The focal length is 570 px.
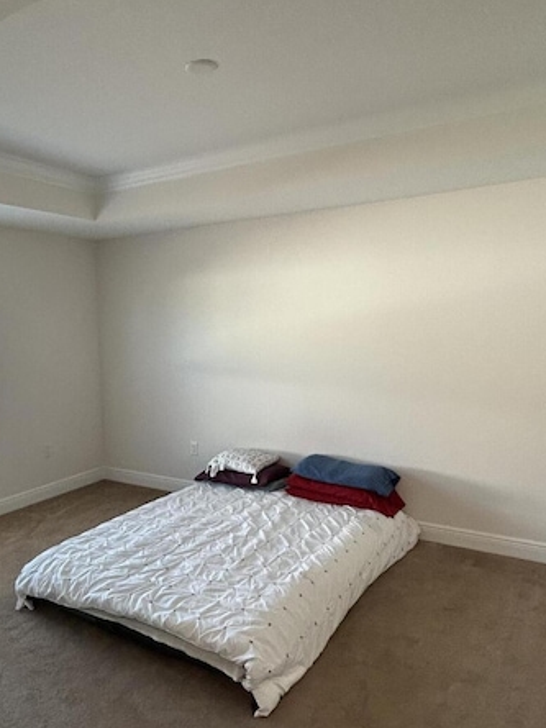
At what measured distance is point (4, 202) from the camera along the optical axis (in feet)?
11.3

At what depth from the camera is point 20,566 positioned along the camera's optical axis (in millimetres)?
3349

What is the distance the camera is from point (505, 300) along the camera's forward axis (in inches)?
143

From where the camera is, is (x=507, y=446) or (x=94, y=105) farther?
(x=507, y=446)

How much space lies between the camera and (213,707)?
219cm

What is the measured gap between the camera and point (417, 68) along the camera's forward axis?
8.61 ft

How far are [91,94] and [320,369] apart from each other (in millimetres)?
2396

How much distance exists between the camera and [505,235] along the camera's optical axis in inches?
143

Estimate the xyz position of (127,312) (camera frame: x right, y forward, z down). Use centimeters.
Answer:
(-135, 499, -46)

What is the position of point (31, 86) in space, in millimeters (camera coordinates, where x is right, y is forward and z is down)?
(-1116, 2485, -1268)

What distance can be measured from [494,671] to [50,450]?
142 inches

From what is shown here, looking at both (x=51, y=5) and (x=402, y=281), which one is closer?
(x=51, y=5)

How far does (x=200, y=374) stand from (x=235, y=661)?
9.03ft

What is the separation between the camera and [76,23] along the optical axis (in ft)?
6.54

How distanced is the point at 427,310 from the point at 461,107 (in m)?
1.25

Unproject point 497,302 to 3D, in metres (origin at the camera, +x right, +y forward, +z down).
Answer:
(1.31, 3.67, -0.36)

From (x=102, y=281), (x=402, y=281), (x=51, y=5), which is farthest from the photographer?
(x=102, y=281)

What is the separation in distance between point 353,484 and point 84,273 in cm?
299

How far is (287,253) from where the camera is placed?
168 inches

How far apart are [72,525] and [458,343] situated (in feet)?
9.73

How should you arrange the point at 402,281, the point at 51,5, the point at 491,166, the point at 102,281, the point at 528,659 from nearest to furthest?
the point at 51,5
the point at 528,659
the point at 491,166
the point at 402,281
the point at 102,281

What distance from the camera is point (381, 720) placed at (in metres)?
2.19

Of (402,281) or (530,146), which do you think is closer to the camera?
(530,146)
